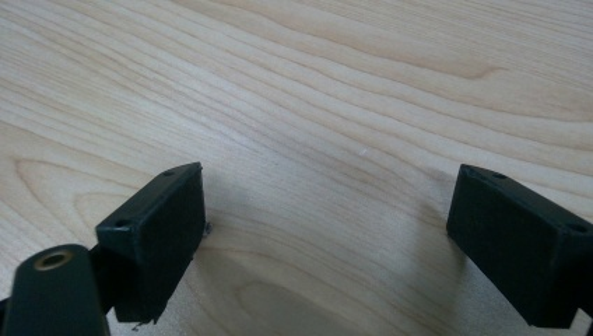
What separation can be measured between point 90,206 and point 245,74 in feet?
0.260

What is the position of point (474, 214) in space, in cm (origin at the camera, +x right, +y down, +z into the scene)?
(4.7, 1.2, 7.9)

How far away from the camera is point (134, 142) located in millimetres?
119

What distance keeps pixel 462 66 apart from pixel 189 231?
13.1cm

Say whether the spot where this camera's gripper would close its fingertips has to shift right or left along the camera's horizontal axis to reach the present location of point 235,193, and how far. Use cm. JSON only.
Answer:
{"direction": "left", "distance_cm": 3.0}

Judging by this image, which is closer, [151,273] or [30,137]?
[151,273]

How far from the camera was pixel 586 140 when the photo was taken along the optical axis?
11.7 cm

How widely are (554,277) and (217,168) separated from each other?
99mm

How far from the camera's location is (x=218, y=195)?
0.108 metres

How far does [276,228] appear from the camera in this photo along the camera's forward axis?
0.337ft

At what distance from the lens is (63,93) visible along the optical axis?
5.13 inches

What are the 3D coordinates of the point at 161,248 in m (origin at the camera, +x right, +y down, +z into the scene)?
(-0.030, 0.018, 0.067)

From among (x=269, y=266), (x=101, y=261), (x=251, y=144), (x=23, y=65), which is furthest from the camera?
(x=23, y=65)

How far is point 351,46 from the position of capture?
141 millimetres

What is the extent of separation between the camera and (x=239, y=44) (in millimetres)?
142

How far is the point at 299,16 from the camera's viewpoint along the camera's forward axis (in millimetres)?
151

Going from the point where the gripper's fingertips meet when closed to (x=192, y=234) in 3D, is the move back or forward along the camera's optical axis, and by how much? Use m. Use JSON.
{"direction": "back", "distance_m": 0.030}

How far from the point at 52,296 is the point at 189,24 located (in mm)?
136

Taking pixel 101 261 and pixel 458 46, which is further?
pixel 458 46

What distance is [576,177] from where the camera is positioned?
0.110m

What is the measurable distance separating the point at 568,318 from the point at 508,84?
0.101 meters

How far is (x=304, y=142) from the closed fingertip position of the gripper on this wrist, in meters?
0.018

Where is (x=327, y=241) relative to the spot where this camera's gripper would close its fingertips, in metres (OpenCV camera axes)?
(0.002, 0.018, -0.012)

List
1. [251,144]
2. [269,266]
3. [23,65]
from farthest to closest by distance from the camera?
[23,65]
[251,144]
[269,266]

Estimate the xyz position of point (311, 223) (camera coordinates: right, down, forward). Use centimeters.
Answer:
(0.5, 1.9, 10.3)

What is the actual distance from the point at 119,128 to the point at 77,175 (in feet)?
0.077

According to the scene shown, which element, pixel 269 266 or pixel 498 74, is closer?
pixel 269 266
